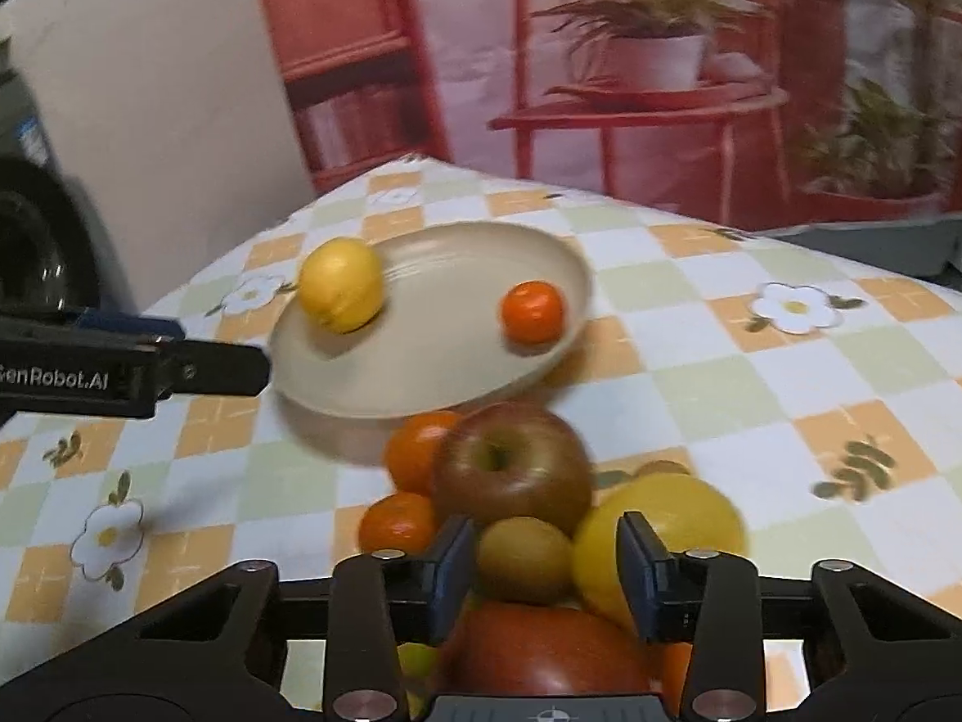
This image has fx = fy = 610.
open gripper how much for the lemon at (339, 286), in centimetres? 5.6 cm
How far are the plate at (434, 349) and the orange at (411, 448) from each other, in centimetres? 10.9 cm
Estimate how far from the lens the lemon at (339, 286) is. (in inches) 13.7 in
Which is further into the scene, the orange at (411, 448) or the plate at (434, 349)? the plate
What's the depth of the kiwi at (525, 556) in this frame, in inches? 7.0 in
